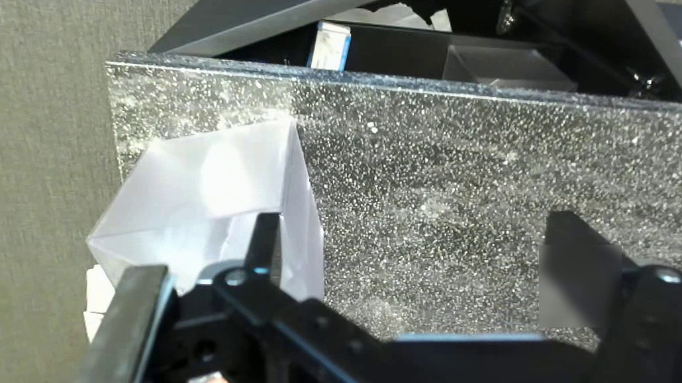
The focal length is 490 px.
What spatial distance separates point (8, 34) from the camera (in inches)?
49.14

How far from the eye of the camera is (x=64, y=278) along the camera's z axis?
5.573 feet

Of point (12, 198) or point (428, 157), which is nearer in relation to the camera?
point (428, 157)

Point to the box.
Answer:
(216,172)

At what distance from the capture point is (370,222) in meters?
0.539

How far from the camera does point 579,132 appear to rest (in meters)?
0.483

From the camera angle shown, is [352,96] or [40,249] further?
[40,249]

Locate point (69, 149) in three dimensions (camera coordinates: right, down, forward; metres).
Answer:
(-0.808, -0.127, 1.428)

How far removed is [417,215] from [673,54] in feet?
0.970

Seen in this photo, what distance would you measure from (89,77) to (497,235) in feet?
3.983

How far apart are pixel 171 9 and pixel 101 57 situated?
0.243m

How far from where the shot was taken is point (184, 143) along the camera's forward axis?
0.472 metres

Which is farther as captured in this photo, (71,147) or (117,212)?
(71,147)

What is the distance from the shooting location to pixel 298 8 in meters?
0.455

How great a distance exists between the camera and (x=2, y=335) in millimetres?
1847

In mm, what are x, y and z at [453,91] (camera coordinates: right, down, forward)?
(107, -95, 462)

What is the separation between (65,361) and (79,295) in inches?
15.38

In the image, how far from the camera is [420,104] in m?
0.464
